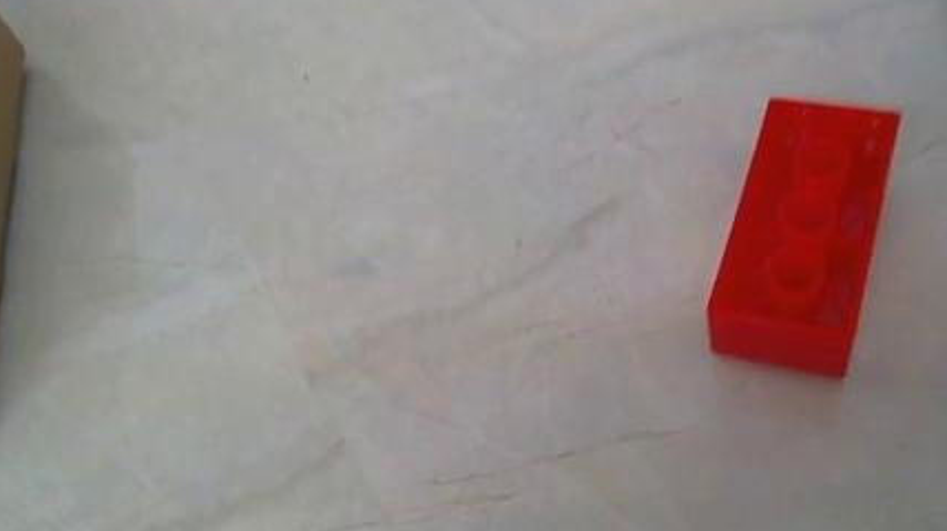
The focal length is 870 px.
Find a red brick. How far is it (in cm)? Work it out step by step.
Pixel: (804, 235)
Opposite edges: (772, 366), (828, 102)
Size in the image = sqrt((828 - 772)^2 + (366 - 102)^2) = 270 px
Physical size ≈ 6.5 cm
Distance = focal length * physical size / size in the image = 870 * 6.5 / 270 = 20.9 cm
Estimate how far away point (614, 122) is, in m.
0.249
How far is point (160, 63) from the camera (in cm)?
29.7
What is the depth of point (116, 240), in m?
0.261
